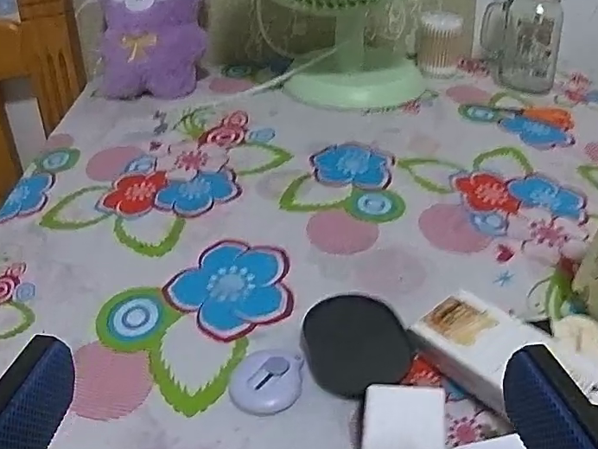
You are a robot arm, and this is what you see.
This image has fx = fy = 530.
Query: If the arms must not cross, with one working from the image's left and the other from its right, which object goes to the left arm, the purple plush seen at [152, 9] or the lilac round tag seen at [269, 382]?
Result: The purple plush.
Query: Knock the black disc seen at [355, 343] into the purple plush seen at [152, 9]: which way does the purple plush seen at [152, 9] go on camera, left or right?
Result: Left.
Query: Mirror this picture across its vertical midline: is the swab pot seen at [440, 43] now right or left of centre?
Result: Left.
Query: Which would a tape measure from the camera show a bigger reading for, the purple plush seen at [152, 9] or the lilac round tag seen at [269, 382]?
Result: The purple plush.
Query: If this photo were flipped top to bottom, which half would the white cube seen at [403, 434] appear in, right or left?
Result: Right.
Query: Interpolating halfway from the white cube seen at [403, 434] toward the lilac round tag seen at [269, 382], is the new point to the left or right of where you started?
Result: Left.
